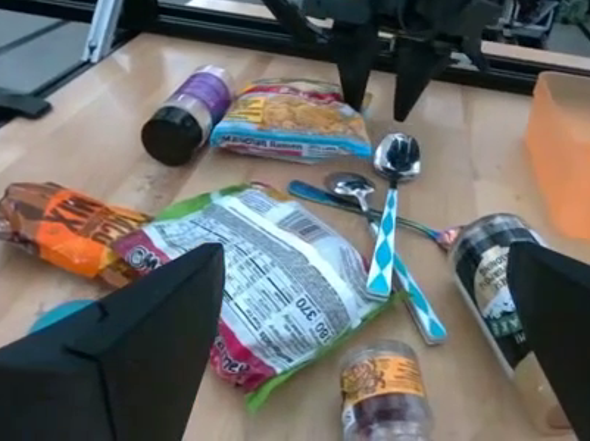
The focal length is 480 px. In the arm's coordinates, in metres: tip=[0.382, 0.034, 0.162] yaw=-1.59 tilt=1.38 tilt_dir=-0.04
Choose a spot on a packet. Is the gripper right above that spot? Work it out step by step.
Packet: at (49, 219)
Going straight down, the gripper lands: below the picture
Error right in the picture ≈ -0.168 m
Error up in the picture ≈ 0.155 m
Picture right, in the arm's axes = (cos(yaw), sin(yaw)) = (cos(-1.59), sin(-1.59)) = (-0.019, -1.000)
Picture up, in the arm's axes = (-sin(yaw), cos(yaw)) = (1.000, -0.019)
Move = error right × picture right + error up × picture up = -0.168 × (-0.019, -1.000) + 0.155 × (1.000, -0.019) = (0.158, 0.165) m
New position = tip + move = (0.382, 0.034) + (0.158, 0.165) = (0.540, 0.199) m
Distance to move = √(0.158² + 0.165²) = 0.228 m
Lined up (within 0.02 m)? 0.228 ≥ 0.02, so no
